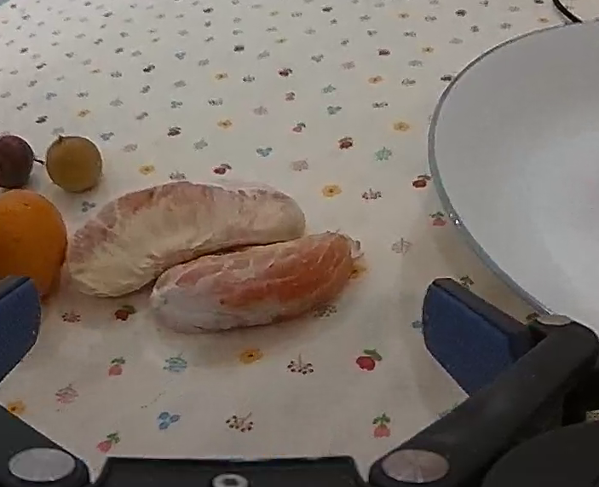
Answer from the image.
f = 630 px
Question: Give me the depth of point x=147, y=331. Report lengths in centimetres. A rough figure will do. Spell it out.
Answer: twenty-one centimetres

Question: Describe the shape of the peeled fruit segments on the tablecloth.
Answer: Elongated, curved crescents

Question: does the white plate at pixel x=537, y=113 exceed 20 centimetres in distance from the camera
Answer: yes

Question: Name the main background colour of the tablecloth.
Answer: White or cream

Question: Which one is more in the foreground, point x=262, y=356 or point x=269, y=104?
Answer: point x=262, y=356

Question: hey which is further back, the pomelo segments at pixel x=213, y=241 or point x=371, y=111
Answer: point x=371, y=111

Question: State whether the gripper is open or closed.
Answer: Open

